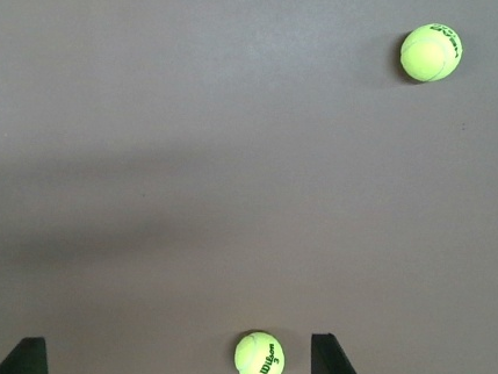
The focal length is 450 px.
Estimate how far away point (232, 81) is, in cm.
57.8
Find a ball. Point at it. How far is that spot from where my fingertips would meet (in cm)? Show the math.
Where the fingertips would meet: at (179, 342), depth ≈ 16.4 cm
Ball: at (432, 48), depth ≈ 51.7 cm
Ahead = object depth - fingertip depth = 51.7 - 16.4 = 35.3 cm
Right of the fingertips ≈ 26.9 cm
Down from the fingertips ≈ -21.1 cm
Straight-line distance = √(ahead² + right² + down²) = √(35.3² + 26.9² + (-21.1)²) = 49.1 cm
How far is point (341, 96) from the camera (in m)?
0.580
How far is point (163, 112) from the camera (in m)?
0.586
